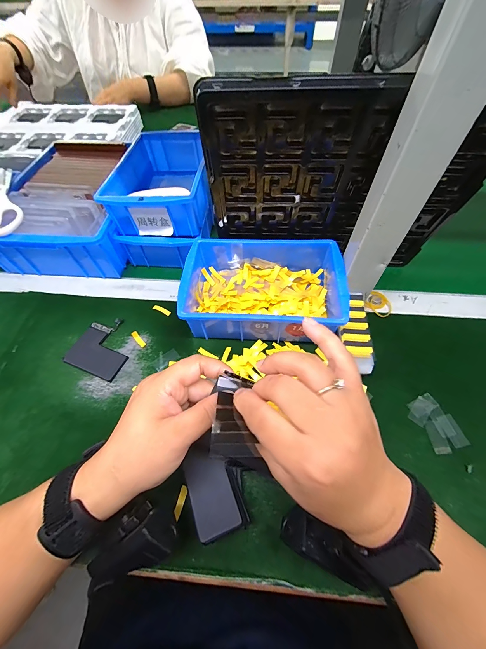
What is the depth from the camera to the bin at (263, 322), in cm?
35.6
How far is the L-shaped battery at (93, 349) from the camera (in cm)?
35.3
